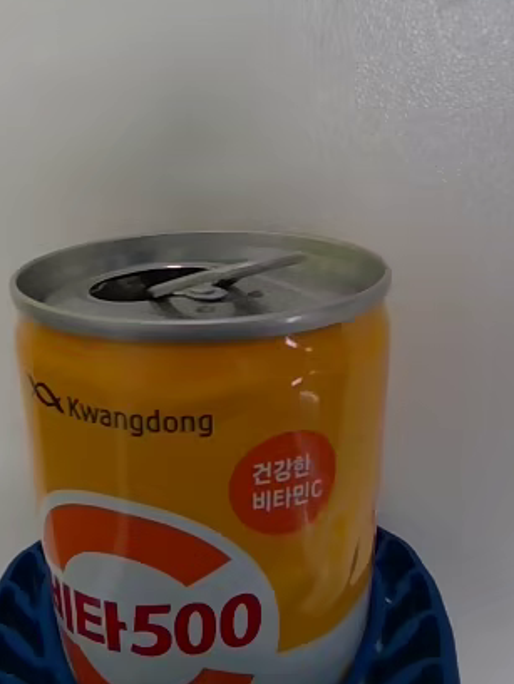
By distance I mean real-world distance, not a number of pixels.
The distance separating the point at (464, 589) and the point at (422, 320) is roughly 5.9 centimetres.
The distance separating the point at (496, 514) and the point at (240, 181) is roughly 8.3 centimetres.
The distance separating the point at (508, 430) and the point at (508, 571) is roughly 3.1 centimetres.
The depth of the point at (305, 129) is 11.8 centimetres.
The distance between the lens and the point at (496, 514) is 13.5 centimetres.
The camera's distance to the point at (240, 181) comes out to 12.3 centimetres.
